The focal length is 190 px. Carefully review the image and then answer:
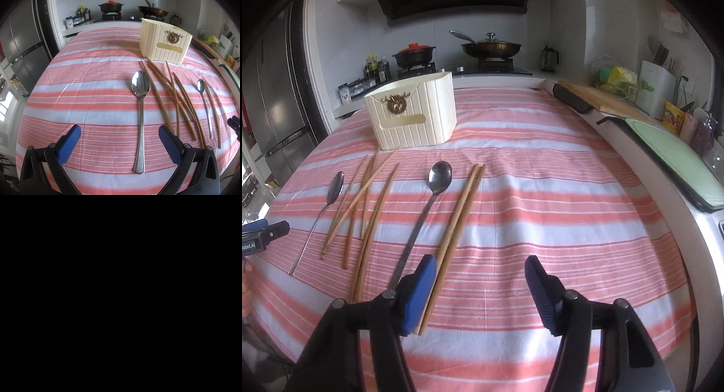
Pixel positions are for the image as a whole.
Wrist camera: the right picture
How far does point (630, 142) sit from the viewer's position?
0.767 feet

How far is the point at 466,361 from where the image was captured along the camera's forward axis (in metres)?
0.106

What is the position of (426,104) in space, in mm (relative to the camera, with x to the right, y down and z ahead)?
(-87, -170, 260)

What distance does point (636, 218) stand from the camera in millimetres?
186

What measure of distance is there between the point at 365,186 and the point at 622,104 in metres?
0.677

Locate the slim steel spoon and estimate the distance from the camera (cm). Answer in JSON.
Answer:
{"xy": [426, 214], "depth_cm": 21.3}

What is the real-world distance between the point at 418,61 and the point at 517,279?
1.057 metres

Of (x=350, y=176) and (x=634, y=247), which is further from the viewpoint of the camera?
(x=350, y=176)

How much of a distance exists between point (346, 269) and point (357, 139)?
37.3 centimetres

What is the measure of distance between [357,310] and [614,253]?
0.229m

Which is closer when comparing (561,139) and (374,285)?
(374,285)

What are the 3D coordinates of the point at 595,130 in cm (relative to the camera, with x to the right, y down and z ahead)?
(28.4, -19.1, 36.0)

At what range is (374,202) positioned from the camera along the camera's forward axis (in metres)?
0.230

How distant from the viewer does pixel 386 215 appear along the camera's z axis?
0.214 meters

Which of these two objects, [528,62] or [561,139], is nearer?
[561,139]

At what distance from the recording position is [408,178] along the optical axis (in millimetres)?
260

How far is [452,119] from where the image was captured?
334 millimetres

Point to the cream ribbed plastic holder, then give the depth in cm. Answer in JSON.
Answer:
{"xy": [414, 114], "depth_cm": 27.4}

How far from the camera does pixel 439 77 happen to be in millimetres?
316
